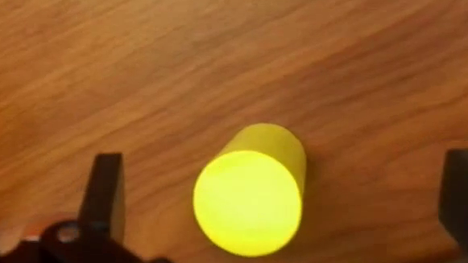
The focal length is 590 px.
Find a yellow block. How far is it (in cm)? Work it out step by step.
Pixel: (250, 182)
Edges: (195, 183), (301, 194)
Size in the image = sqrt((301 - 195)^2 + (194 - 183)^2) = 107 px
Actual size: about 3.1 cm
Depth = focal length * actual size / size in the image = 590 * 3.1 / 107 = 17.1 cm
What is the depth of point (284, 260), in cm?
22.7
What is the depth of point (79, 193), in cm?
24.5
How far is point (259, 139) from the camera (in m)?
0.191
